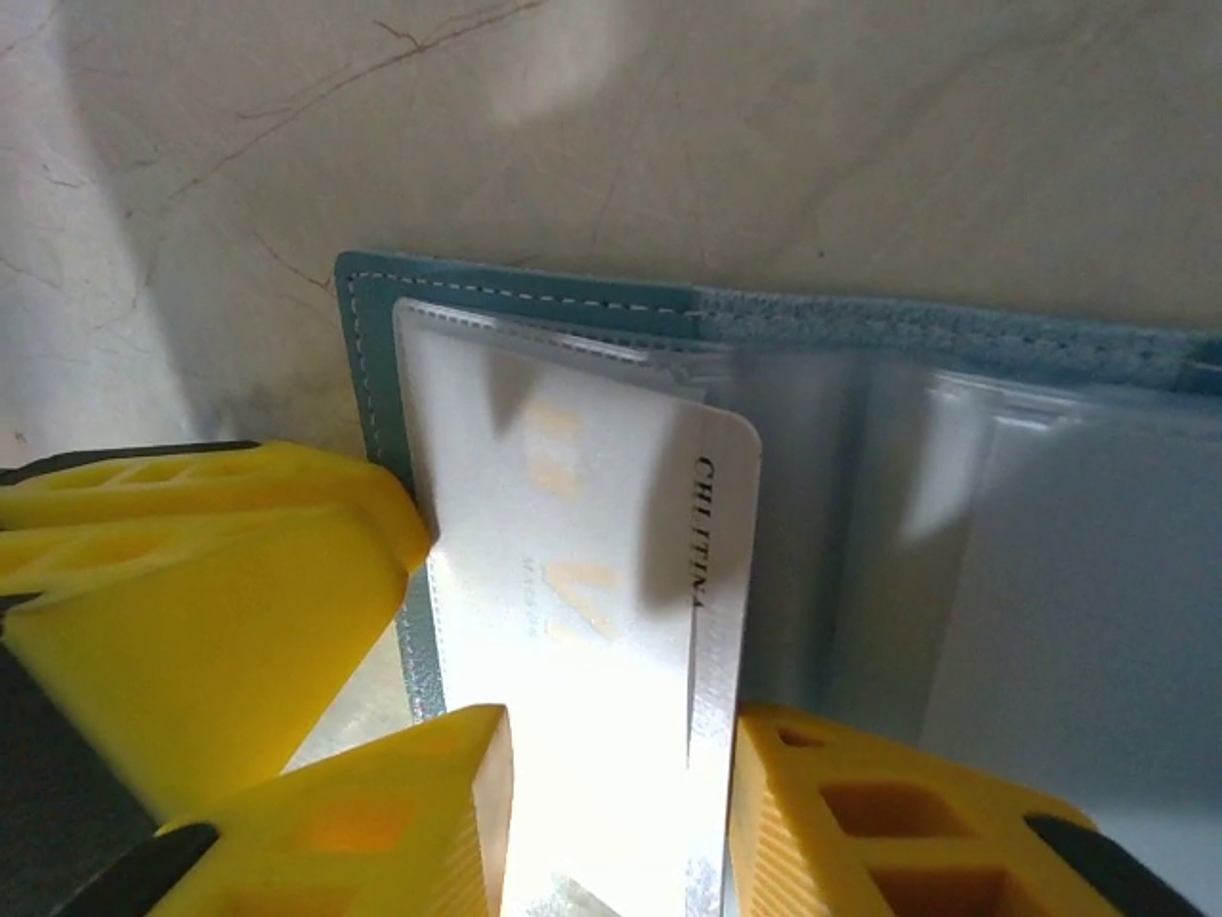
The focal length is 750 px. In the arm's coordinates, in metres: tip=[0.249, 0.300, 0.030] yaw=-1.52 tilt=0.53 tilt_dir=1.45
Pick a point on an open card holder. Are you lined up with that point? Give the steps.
Open card holder: at (545, 287)
Spot straight below the gripper: (635, 717)
Offset right in the picture ≈ -0.015 m
Offset up in the picture ≈ 0.054 m
Picture right, in the arm's axes = (cos(yaw), sin(yaw)) = (cos(-1.52), sin(-1.52)) = (0.051, -0.999)
Picture up, in the arm's axes = (-sin(yaw), cos(yaw)) = (0.999, 0.051)
Move = offset right × picture right + offset up × picture up = -0.015 × (0.051, -0.999) + 0.054 × (0.999, 0.051) = (0.053, 0.018) m
Target = tip + move = (0.249, 0.300) + (0.053, 0.018) = (0.302, 0.318) m
Length of the move = √(0.053² + 0.018²) = 0.056 m
Lined up (within 0.02 m)? 0.056 ≥ 0.02, so no
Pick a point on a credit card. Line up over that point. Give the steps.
Credit card: at (594, 554)
Spot straight below the gripper: (635, 717)
Offset right in the picture ≈ -0.006 m
Offset up in the picture ≈ 0.023 m
Picture right, in the arm's axes = (cos(yaw), sin(yaw)) = (cos(-1.52), sin(-1.52)) = (0.051, -0.999)
Picture up, in the arm's axes = (-sin(yaw), cos(yaw)) = (0.999, 0.051)
Move = offset right × picture right + offset up × picture up = -0.006 × (0.051, -0.999) + 0.023 × (0.999, 0.051) = (0.023, 0.007) m
Target = tip + move = (0.249, 0.300) + (0.023, 0.007) = (0.272, 0.307) m
Length of the move = √(0.023² + 0.007²) = 0.024 m
Already lined up (within 0.02 m)? 0.024 ≥ 0.02, so no
